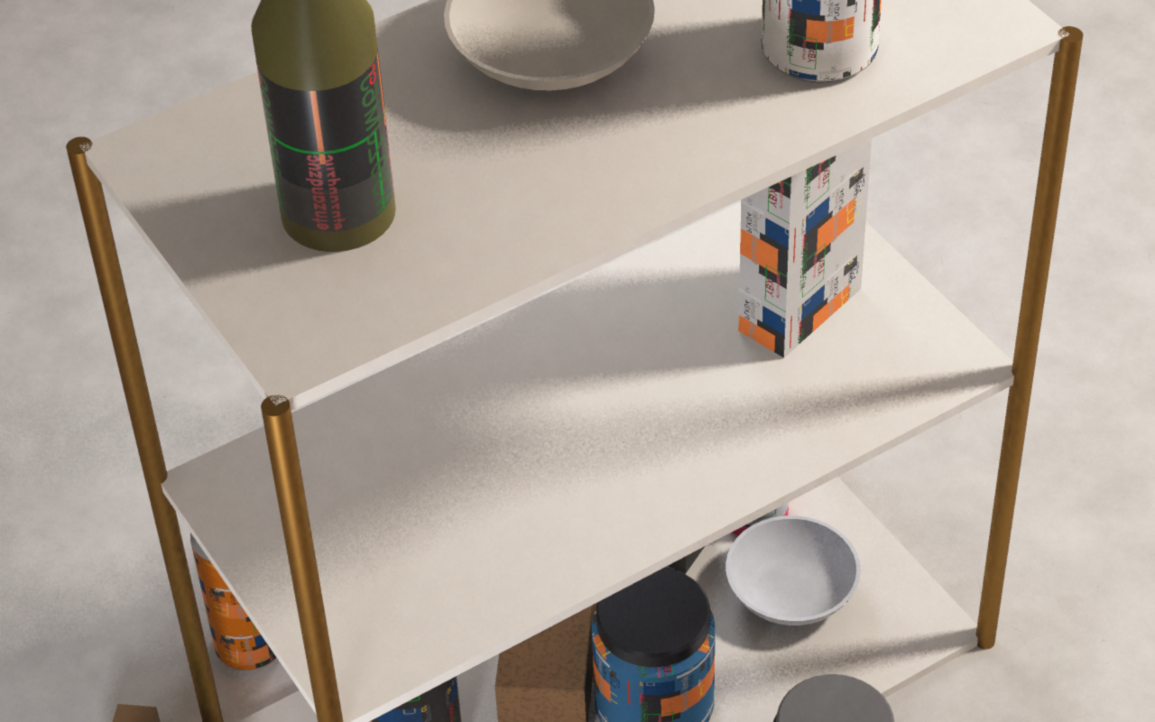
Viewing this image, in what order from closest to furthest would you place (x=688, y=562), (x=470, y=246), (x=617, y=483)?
(x=470, y=246), (x=617, y=483), (x=688, y=562)

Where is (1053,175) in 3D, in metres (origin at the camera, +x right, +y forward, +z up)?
(0.283, 1.522, 0.110)

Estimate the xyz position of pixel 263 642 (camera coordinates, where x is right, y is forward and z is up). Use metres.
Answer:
(-0.227, 1.849, -0.203)

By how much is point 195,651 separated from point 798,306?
47.4 centimetres

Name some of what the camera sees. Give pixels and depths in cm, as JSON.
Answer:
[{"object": "jar", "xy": [654, 652], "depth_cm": 172.3}]

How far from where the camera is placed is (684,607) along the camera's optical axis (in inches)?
68.80

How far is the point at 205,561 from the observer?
178.0 cm

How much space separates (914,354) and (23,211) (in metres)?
0.897

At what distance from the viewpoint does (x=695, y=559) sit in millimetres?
1916

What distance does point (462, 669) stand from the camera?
4.970ft

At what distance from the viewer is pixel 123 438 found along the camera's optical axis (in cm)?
203.2

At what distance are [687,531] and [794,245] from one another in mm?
192

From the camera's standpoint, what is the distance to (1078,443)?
1996 millimetres

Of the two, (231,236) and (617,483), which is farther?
(617,483)

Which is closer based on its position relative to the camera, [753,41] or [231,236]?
[231,236]

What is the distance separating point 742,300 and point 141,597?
54.9 centimetres

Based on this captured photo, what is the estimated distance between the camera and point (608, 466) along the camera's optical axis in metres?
1.613

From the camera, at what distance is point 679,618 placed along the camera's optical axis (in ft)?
5.713
